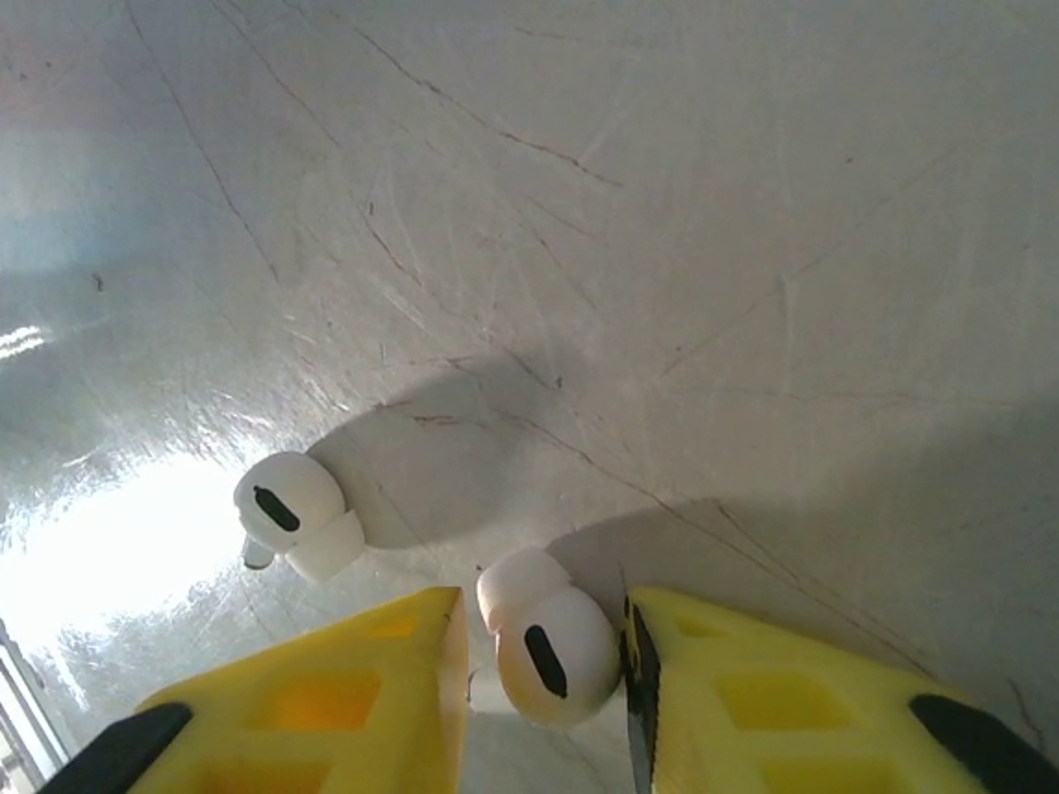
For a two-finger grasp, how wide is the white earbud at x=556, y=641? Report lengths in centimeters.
1.4 cm
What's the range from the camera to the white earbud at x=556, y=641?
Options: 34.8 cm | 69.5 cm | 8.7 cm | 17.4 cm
8.7 cm
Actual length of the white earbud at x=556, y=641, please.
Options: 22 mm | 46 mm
22 mm
